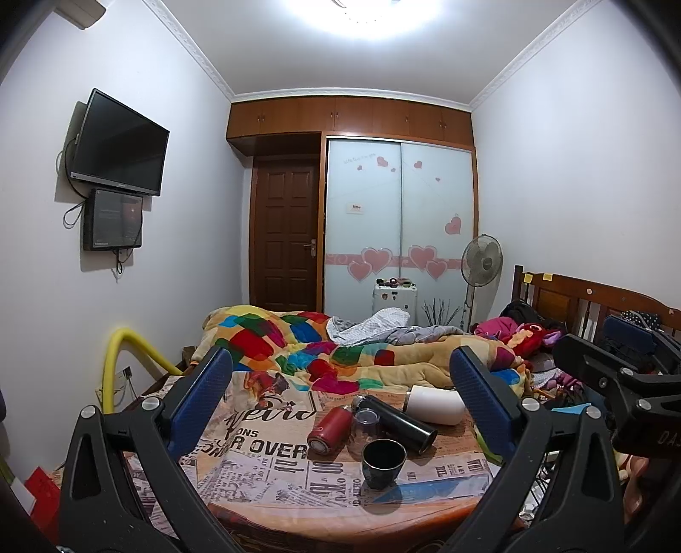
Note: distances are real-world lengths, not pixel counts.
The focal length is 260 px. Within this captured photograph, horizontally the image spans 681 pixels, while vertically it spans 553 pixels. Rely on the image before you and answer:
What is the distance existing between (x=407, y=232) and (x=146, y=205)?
2.144m

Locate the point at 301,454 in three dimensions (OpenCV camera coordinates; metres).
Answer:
(-0.079, 0.366, 0.437)

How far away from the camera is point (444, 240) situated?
2.370m

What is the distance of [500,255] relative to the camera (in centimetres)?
186.4

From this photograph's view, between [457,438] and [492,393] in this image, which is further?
[457,438]

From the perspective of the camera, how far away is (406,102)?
2.188 m

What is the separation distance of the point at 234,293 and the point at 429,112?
9.466 ft

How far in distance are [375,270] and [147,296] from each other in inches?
74.76

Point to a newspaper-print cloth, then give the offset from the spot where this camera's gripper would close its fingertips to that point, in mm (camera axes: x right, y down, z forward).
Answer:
(264,468), offset (-147, 340, 256)

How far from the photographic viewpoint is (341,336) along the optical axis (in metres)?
1.269

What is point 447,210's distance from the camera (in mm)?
2339

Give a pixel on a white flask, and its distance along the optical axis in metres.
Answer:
(434, 403), 0.502 metres

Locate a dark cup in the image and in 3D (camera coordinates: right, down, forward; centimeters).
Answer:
(383, 463), at (7.5, 33.1, 36.7)

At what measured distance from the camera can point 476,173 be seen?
7.443 ft

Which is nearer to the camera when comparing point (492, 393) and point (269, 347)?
point (492, 393)

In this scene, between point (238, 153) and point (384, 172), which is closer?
point (384, 172)

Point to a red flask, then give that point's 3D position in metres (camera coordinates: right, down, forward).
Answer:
(330, 429), at (-0.020, 0.305, 0.452)

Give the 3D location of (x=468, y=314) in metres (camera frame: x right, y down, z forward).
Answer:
(1.143, 0.365, 2.133)

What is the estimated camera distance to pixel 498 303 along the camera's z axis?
1.946m

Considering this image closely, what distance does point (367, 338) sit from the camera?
117.2 centimetres

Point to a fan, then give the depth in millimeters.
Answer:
(481, 264), 1859 millimeters

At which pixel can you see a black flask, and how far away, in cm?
(400,423), 46.0 cm

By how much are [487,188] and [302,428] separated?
2.453m
